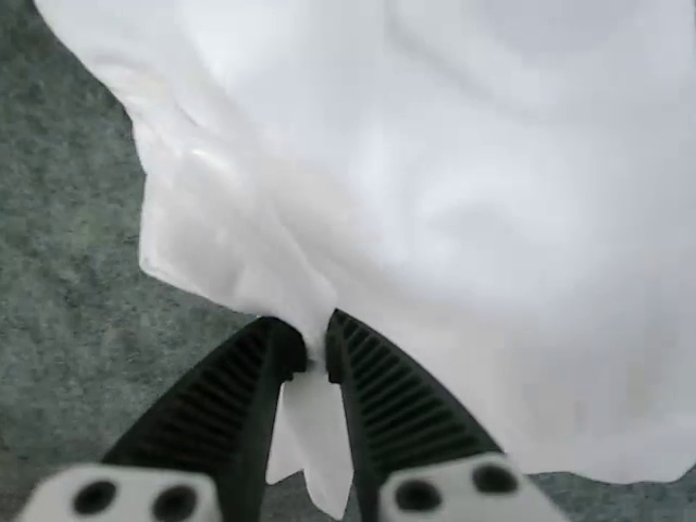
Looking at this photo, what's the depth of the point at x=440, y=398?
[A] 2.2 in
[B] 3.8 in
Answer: B
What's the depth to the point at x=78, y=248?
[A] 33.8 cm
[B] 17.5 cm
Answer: B
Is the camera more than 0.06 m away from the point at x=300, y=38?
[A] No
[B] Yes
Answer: B
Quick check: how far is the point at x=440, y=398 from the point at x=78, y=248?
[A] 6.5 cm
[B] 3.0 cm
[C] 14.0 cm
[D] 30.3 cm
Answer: C
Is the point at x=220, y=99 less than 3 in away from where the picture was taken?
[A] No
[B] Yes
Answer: A
